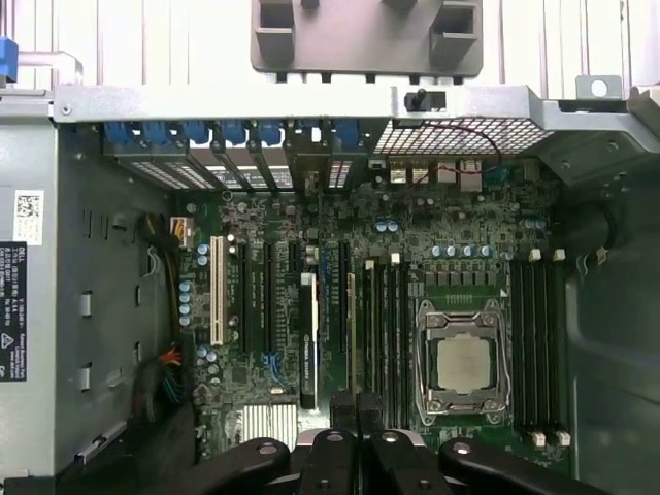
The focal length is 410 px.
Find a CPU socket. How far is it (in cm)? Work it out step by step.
Location: (461, 362)
Opposite edges: (462, 313), (463, 414)
Apparent span = sqrt((463 - 462)^2 + (414 - 313)^2) = 101 px
True span: about 8.2 cm
Distance from the camera = focal length * true span / apparent span = 410 * 8.2 / 101 = 33.3 cm
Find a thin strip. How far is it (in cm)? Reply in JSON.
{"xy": [352, 329], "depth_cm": 33.5}
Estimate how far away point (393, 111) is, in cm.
19.1
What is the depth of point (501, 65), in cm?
36.9
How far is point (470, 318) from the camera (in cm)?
33.5
